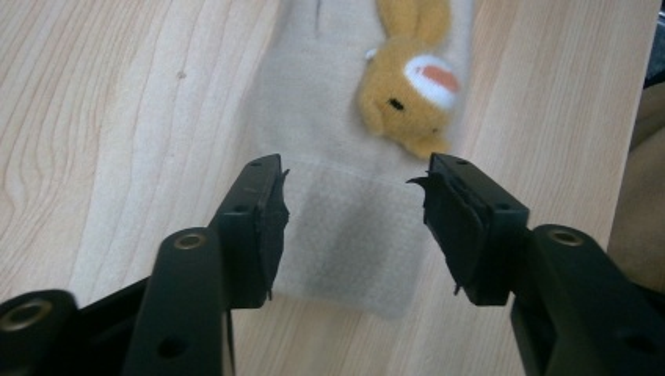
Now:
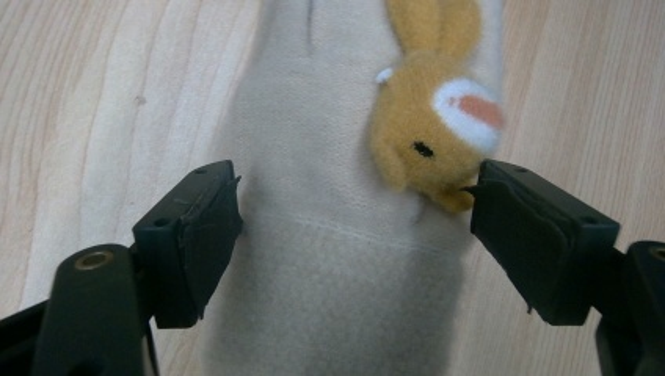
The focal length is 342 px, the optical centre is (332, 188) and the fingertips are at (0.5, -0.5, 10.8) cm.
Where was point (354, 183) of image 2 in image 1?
[346, 131]
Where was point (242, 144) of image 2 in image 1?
[262, 104]
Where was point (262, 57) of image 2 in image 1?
[281, 39]
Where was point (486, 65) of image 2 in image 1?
[457, 52]
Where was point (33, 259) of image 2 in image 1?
[94, 195]
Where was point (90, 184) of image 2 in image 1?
[140, 139]
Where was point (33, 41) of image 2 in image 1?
[99, 26]
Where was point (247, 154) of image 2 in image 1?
[266, 111]
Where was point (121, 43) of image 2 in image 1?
[168, 29]
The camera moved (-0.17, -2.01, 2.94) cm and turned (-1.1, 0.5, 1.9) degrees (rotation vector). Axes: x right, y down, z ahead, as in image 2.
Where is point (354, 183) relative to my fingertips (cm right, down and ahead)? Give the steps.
Match in image 1: (346, 131)
Lens distortion: small
Without the rotation = (346, 131) rotated by (1.1, -0.5, -1.9) degrees = (341, 124)
Shift in y = 124 − 183 = -59 px
Pixels from centre = 124 − 188 = -64 px
Depth = (focal length × move down − pixels from centre × move ahead) ÷ shift = (342 × (-2.01) − (-64) × 2.94) ÷ (-59) = (-687.42 − (-188.16)) ÷ (-59) = -499.26 ÷ (-59) = 8.5 cm
Right of the camera = (x − centre x) × depth ÷ focal length = (354 − 332) × 8.5 ÷ 342 = 0.5 cm
Down from the camera = (y − centre y) × depth ÷ focal length = (183 − 188) × 8.5 ÷ 342 = -0.1 cm
Offset = (right, down, depth) − fingertips = (0.5, -0.1, 8.5) − (0.5, -0.5, 10.8) = (0.0, 0.4, -2.3) cm
Between the fingers? yes
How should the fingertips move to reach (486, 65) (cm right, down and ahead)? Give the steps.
Match in image 1: (457, 52)
Lens distortion: small
Without the rotation = (457, 52) rotated by (1.1, -0.5, -1.9) degrees = (450, 41)
Shift in x = 450 − 486 = -36 px
Pixels from centre = 450 − 332 = 118 px
Depth = (focal length × move right − pixels from centre × move ahead) ÷ shift = (342 × (-0.17) − 118 × 2.94) ÷ (-36) = (-58.14 − 346.92) ÷ (-36) = -405.06 ÷ (-36) = 11.3 cm
Right of the camera = (x − centre x) × depth ÷ focal length = (486 − 332) × 11.3 ÷ 342 = 5.1 cm
Down from the camera = (y − centre y) × depth ÷ focal length = (65 − 188) × 11.3 ÷ 342 = -4.1 cm
Offset = (right, down, depth) − fingertips = (5.1, -4.1, 11.3) − (0.5, -0.5, 10.8) = (4.6, -3.6, 0.5) cm
Between the fingers? no
